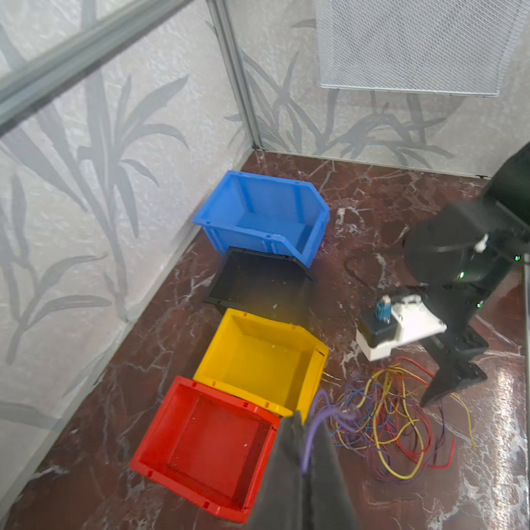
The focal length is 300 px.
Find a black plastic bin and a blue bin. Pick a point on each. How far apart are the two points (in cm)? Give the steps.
Black plastic bin: pixel (261, 284), depth ≈ 62.5 cm
Blue bin: pixel (267, 214), depth ≈ 73.5 cm
Offset across the image ≈ 15.4 cm
Depth offset = 73.5 - 62.5 = 11.0 cm
Total distance = sqrt(offset across the image^2 + depth offset^2) = sqrt(15.4^2 + 11.0^2) = 18.9 cm
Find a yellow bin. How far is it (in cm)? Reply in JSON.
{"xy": [264, 359], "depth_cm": 53.4}
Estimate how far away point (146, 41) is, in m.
0.57
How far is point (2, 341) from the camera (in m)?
0.45
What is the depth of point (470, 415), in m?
0.45
